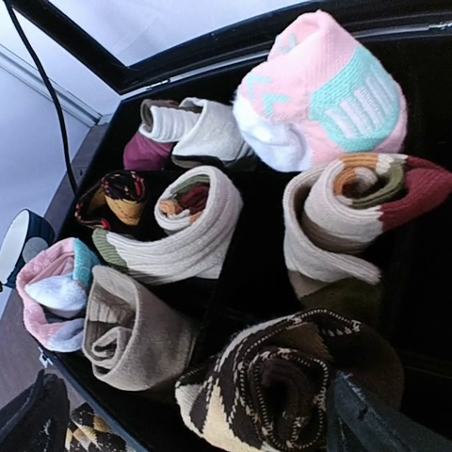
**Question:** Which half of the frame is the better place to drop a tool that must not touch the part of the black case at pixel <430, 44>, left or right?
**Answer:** Left.

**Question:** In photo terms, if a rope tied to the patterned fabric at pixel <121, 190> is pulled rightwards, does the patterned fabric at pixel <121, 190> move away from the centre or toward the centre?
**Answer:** Toward the centre.

